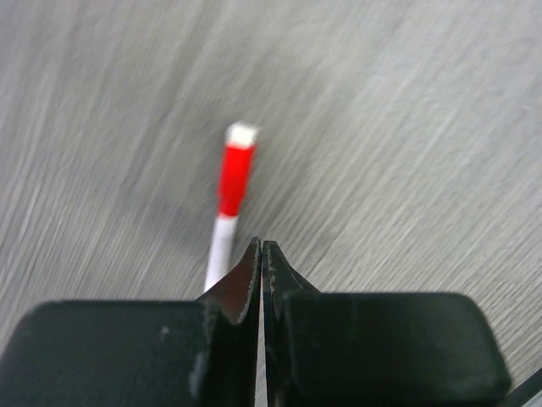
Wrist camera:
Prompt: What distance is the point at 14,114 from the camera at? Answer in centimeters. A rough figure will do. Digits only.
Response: 15

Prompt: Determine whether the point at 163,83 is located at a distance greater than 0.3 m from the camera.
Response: no

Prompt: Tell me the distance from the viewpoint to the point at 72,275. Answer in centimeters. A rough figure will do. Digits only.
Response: 18

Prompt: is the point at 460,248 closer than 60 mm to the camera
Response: no

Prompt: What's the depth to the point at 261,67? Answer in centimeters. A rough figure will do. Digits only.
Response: 14

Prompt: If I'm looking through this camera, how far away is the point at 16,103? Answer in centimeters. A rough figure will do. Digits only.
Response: 15

